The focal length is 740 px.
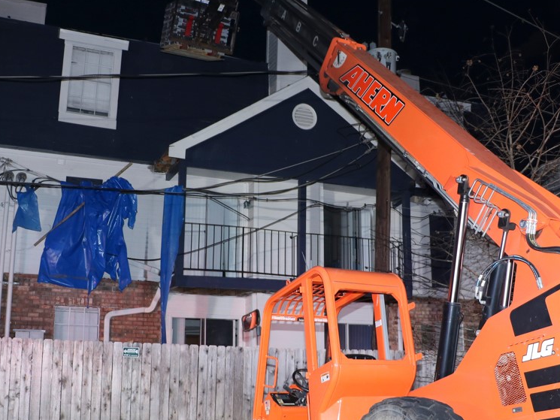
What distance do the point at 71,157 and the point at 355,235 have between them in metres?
7.10

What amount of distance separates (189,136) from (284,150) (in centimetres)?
240

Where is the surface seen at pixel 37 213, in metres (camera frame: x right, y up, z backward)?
(-5.25, -0.08, -16.09)

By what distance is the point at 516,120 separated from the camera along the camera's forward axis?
511 inches

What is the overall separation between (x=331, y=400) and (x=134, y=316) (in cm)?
1159

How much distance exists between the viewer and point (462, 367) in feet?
16.1

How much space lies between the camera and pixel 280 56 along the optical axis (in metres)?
19.3

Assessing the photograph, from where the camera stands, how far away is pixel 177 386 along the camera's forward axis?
12.4m

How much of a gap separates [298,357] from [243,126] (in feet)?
20.3

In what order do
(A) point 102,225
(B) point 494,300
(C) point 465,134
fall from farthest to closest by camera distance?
(A) point 102,225 > (C) point 465,134 > (B) point 494,300

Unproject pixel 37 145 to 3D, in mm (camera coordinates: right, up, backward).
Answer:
(-5500, 1464, -16870)

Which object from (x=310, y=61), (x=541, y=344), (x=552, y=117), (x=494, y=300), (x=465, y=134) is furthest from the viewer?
(x=552, y=117)

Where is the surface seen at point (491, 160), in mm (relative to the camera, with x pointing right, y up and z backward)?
(1749, 409, -6051)

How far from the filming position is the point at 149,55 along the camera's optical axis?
1875 centimetres

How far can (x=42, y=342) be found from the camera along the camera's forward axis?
1177 centimetres

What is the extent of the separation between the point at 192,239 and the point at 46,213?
10.7 feet

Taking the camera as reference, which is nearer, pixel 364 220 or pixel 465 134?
pixel 465 134

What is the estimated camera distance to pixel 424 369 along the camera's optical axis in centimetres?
1387

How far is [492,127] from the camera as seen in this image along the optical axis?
542 inches

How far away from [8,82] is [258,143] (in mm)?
5968

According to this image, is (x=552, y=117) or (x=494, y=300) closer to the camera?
(x=494, y=300)

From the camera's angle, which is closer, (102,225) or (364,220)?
(102,225)

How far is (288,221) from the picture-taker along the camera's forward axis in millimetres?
17748
